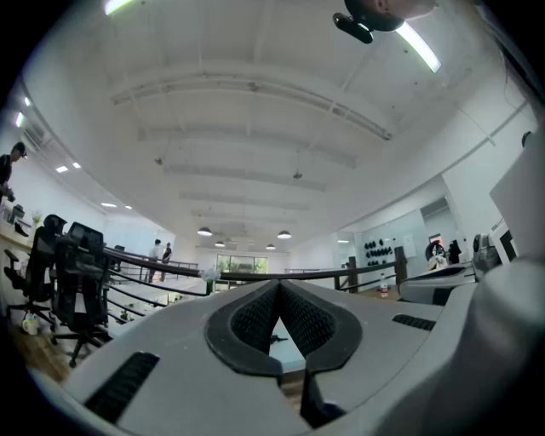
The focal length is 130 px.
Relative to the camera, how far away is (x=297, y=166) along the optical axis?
3.189 metres

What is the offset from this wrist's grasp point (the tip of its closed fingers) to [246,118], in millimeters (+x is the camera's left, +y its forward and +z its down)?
(544, 1909, -1886)

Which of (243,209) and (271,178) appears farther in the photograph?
(243,209)

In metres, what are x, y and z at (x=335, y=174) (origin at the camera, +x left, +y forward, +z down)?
(-1.697, 3.377, -1.233)

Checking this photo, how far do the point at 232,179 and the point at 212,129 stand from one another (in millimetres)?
1569

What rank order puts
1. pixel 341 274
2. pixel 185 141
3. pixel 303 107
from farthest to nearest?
pixel 185 141 → pixel 303 107 → pixel 341 274

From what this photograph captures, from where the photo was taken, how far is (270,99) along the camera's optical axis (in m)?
1.694

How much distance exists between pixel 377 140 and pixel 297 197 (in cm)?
295.7

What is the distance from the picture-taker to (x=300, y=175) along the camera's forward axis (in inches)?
98.56

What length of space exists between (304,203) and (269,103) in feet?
11.799

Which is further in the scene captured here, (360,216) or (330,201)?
(330,201)

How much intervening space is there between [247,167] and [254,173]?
279mm

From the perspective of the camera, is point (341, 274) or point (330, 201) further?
point (330, 201)

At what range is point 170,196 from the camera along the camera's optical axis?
397.6cm

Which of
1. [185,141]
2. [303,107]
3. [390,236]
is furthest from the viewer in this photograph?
[390,236]

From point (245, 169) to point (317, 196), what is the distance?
256.1 centimetres

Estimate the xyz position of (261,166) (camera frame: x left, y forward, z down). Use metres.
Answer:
(0.352, 3.206, -1.325)

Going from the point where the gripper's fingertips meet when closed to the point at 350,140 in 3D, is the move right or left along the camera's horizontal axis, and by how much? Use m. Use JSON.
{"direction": "right", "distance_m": 1.616}

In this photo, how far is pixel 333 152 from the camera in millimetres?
2704

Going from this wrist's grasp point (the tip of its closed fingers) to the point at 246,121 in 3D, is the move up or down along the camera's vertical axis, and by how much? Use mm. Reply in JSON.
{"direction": "up", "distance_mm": 1870}

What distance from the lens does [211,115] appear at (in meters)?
1.871

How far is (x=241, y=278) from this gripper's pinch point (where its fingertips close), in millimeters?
1167

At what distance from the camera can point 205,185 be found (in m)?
3.776

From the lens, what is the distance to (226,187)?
3.965 meters

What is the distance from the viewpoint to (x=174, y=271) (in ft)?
3.116

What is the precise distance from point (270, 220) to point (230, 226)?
2.015 m

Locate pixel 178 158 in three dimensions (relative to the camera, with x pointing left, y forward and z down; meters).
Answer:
(2.515, 2.708, -1.522)
